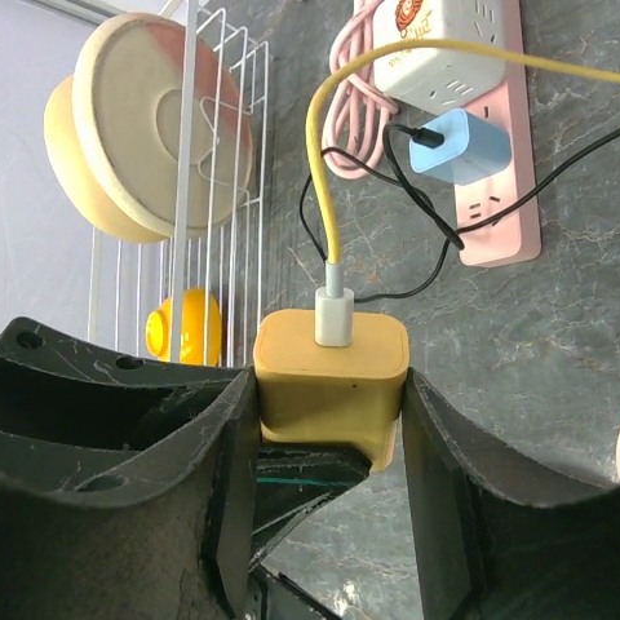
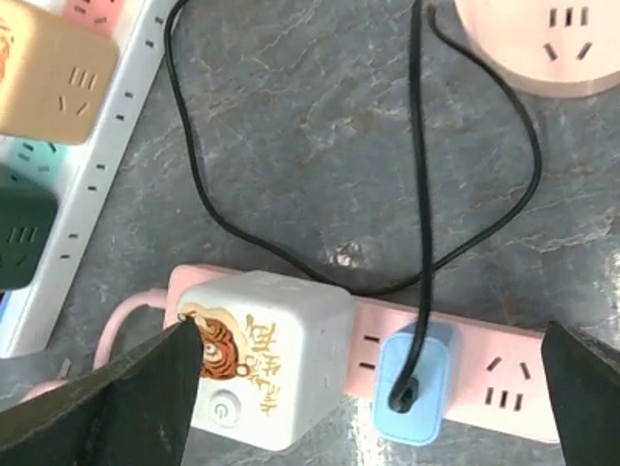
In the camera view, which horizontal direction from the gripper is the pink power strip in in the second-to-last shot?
Right
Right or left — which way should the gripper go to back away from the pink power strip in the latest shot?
Left
